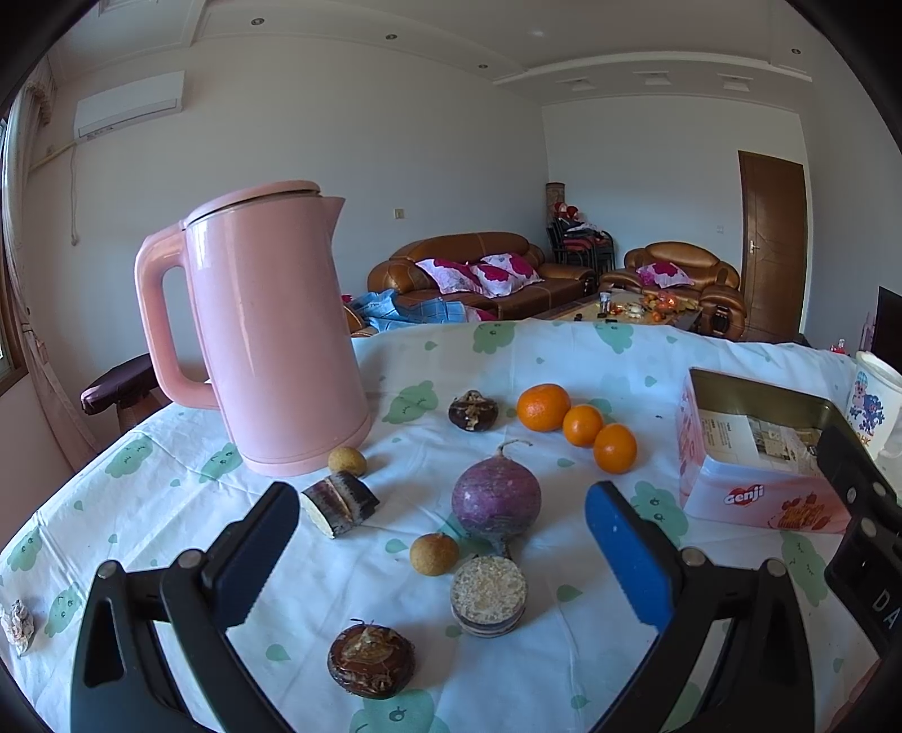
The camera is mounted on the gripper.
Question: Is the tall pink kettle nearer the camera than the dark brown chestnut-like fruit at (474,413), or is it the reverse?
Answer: The nearer one is the tall pink kettle.

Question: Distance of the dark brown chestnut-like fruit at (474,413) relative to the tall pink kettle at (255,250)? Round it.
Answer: Close to 22 cm.

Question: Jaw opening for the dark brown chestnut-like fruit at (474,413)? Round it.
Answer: Roughly 4 cm.

